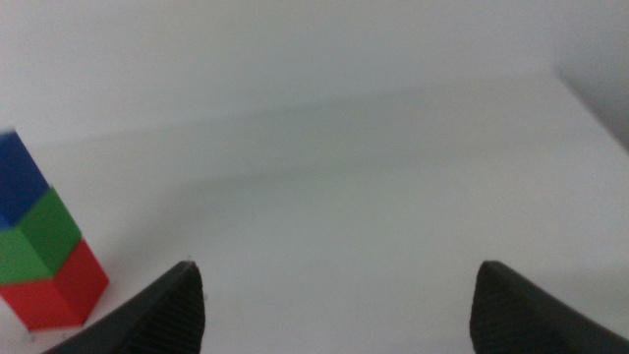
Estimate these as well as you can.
**How far is it, along the gripper's heading, from the fingertips to the blue cube at (x=23, y=182)? Use centimetres. Use a full sentence.**
The forward distance from the fingertips along the gripper's pointing direction to the blue cube at (x=23, y=182) is 19.6cm.

**How far off is the green cube at (x=37, y=242) from whoever took this picture? Use centimetres. Tell me briefly.**
The green cube at (x=37, y=242) is at a depth of 32.5cm.

**How far left or right should I steer the arm to line up with the blue cube at (x=23, y=182)? Use centimetres. Use a full sentence.**
Measured sideways from the fingers, the position of the blue cube at (x=23, y=182) is 21.5cm to the left.

**Camera view: the green cube at (x=37, y=242) left or right of the gripper? Use a full sentence.**
Measured against the claw, the green cube at (x=37, y=242) lies left.

